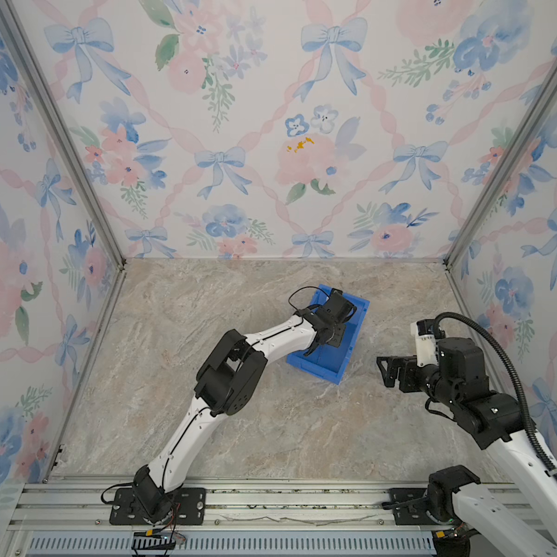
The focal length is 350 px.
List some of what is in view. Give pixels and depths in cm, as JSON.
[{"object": "aluminium mounting rail frame", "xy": [244, 517], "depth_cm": 74.7}]
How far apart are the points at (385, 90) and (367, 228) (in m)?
0.422
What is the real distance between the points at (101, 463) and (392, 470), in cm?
68.3
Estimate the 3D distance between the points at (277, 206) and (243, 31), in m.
0.460
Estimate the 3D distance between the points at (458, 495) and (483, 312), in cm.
64.2
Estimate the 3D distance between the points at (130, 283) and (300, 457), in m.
0.765
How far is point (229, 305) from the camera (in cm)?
110.5
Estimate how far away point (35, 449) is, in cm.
81.7
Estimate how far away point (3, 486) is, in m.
0.718
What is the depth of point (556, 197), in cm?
82.3
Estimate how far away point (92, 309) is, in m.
1.092
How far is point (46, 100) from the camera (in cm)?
81.7
